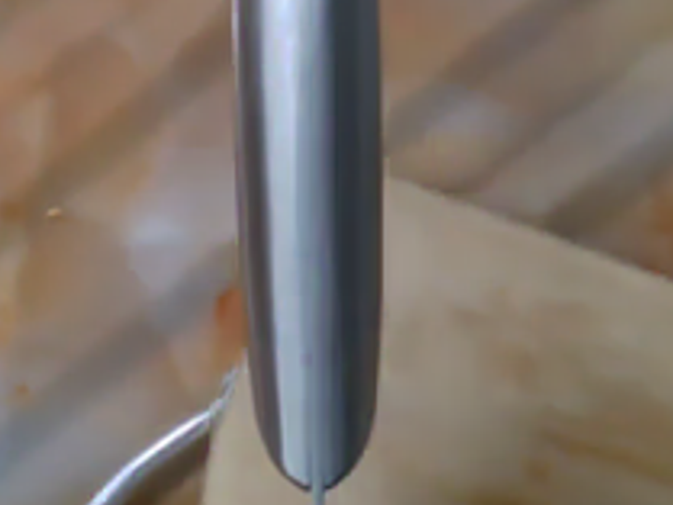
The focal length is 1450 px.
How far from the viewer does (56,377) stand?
0.335 meters

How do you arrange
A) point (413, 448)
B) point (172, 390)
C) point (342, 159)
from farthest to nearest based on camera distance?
point (172, 390), point (413, 448), point (342, 159)

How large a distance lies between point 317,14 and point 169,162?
0.602ft

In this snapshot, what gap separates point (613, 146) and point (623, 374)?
0.052m

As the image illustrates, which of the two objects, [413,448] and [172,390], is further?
[172,390]

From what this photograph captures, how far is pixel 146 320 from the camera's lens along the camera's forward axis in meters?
0.332

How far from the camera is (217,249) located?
330 millimetres

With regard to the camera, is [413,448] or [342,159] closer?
[342,159]

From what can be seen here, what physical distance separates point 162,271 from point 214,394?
0.030m

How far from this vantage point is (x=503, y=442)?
0.304 meters

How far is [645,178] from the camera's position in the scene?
0.318m

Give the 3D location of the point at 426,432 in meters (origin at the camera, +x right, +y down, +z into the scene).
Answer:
(0.019, 0.038, 0.306)

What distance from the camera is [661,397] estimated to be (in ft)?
0.983

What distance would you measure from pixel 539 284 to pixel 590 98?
0.046 meters

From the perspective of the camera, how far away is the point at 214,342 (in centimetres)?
33.0

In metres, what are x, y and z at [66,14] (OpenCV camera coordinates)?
(-0.062, -0.055, 0.334)

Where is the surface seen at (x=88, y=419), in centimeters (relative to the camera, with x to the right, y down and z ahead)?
(-5.7, 3.8, 33.4)

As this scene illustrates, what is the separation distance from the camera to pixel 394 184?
30.7 centimetres

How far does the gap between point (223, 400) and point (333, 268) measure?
16.5cm

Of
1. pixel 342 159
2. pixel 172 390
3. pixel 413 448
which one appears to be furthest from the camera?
pixel 172 390

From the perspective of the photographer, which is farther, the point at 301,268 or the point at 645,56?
the point at 645,56

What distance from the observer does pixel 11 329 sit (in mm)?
336

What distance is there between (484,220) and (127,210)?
8.4 cm
